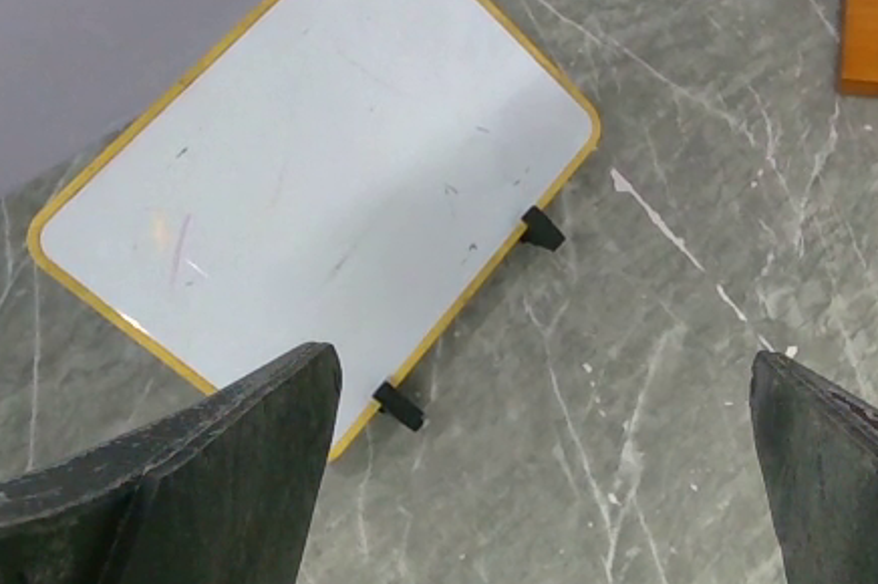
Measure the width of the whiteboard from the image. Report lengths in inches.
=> 8.2
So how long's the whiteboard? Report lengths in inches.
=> 11.7
